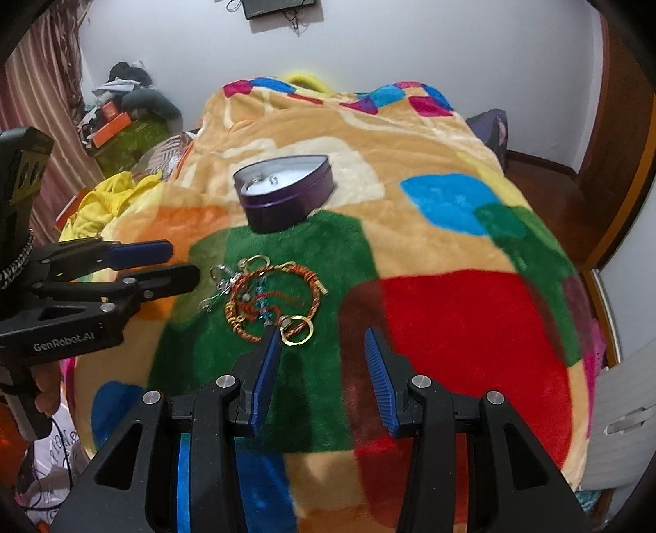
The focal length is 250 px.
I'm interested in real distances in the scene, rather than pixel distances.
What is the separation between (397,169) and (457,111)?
4.780 ft

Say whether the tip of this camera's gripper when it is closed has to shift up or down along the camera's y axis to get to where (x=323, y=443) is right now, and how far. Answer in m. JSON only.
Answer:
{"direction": "down", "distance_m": 0.049}

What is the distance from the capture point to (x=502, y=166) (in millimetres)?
1071

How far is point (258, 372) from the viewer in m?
0.084

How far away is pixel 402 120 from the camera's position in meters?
0.562

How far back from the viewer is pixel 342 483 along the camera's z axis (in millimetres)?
91

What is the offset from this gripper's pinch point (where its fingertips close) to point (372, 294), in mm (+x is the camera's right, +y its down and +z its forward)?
(31, -22, 24)

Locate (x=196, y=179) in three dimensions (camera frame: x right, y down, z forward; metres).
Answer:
(-0.171, -0.127, 0.305)

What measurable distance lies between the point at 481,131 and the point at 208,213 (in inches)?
56.65

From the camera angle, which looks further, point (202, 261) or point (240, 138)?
point (240, 138)

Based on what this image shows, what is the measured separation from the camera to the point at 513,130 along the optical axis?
111.1 centimetres

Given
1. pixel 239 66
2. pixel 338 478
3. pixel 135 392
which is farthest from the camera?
pixel 239 66

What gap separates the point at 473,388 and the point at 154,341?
0.656 ft

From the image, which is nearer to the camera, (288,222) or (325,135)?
(288,222)

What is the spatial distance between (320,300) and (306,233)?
0.216ft

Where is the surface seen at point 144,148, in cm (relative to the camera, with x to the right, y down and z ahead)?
(-118.1, -83.0, 126.2)

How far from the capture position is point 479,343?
4.69 inches

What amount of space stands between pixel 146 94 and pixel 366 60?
1405mm

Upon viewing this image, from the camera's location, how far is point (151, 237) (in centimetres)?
19.8

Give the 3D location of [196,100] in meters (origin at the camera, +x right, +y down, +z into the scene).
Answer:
(-0.848, -1.173, 1.296)

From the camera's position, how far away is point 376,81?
113.0 cm

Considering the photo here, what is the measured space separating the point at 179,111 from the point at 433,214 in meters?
1.947

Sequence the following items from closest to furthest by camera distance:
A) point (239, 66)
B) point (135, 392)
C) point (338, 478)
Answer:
point (338, 478) < point (135, 392) < point (239, 66)

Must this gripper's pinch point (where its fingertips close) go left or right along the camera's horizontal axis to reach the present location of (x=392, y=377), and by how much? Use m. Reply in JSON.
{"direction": "right", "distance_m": 0.024}

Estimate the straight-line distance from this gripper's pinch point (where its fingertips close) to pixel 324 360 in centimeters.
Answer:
1.3

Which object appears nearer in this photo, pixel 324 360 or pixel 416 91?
pixel 324 360

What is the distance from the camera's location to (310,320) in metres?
0.149
